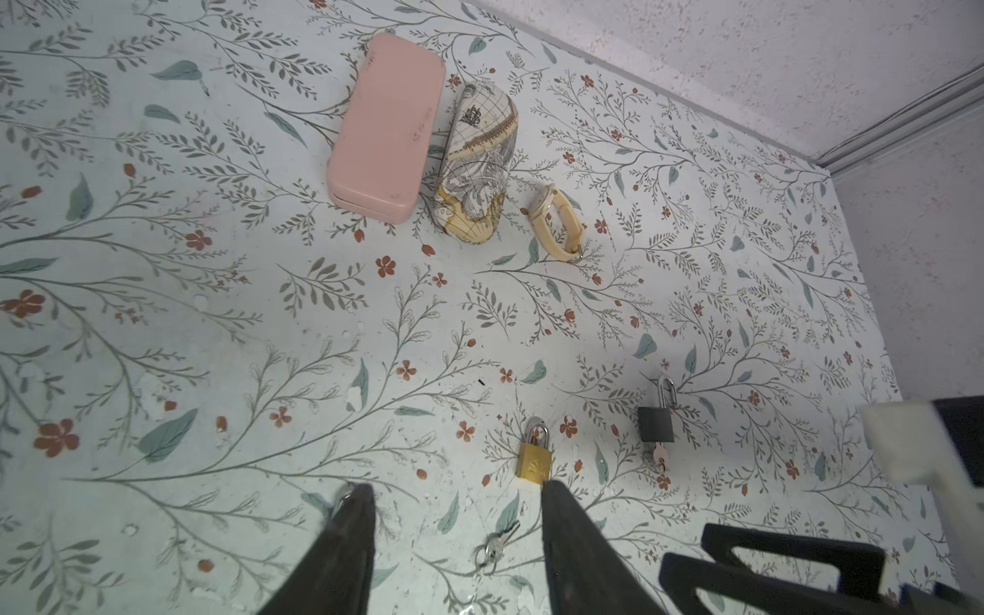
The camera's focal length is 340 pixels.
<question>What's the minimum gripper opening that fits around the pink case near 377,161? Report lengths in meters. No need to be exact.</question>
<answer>The pink case near 377,161: about 0.07 m.</answer>
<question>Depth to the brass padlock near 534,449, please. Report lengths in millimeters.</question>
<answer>I'd say 266 mm.</answer>
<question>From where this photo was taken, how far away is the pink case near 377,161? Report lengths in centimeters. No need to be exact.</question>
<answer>About 27 cm.</answer>
